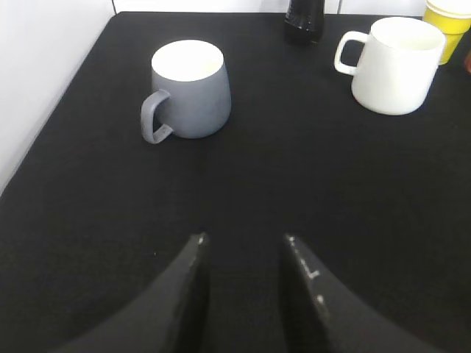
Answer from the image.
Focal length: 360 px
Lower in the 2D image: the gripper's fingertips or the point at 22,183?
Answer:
the gripper's fingertips
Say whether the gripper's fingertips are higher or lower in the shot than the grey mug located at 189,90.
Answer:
lower
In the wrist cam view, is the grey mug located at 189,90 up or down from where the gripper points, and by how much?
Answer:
0.017 m up
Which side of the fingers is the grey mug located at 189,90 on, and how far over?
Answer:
0.049 m left
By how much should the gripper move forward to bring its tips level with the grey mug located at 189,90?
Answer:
0.255 m
